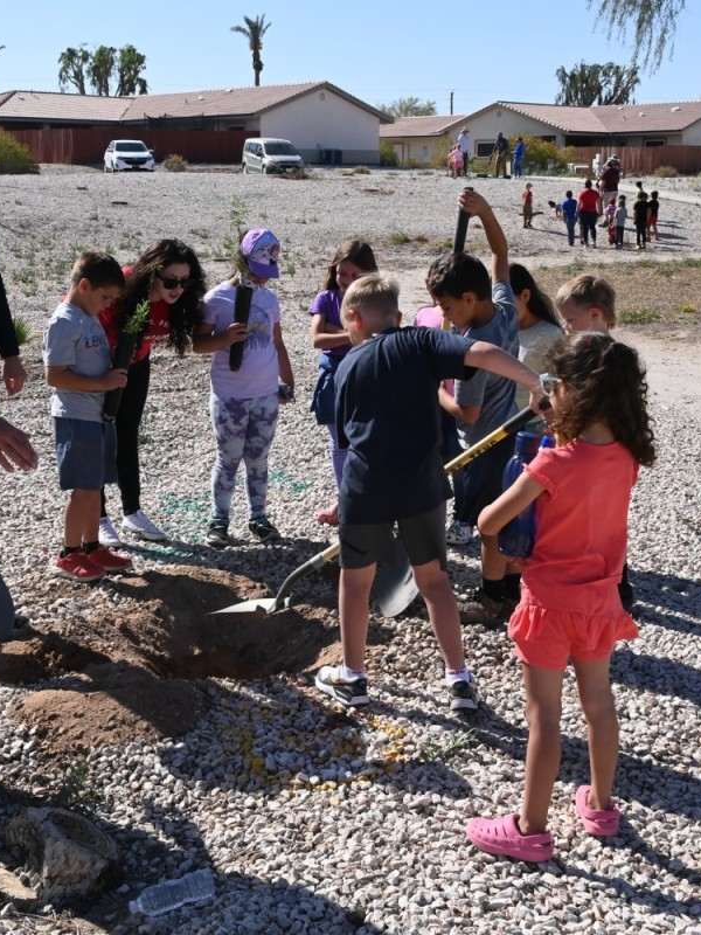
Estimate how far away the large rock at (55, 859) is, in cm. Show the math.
Edge pixels: (9, 843), (116, 843)
Real span ≈ 30.5 cm
Apparent span = 116 − 9 = 107 px
Focal length ≈ 1160 px
Depth = focal length × real span ÷ apparent span = 1160 × 30.5 ÷ 107 = 330.7 cm
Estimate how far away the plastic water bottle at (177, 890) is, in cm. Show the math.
Edge pixels: (129, 908), (214, 880)
Real span ≈ 25.7 cm
Apparent span = √((214 − 129)² + (908 − 880)²) = 89 px
Depth = focal length × real span ÷ apparent span = 1160 × 25.7 ÷ 89 = 335.0 cm
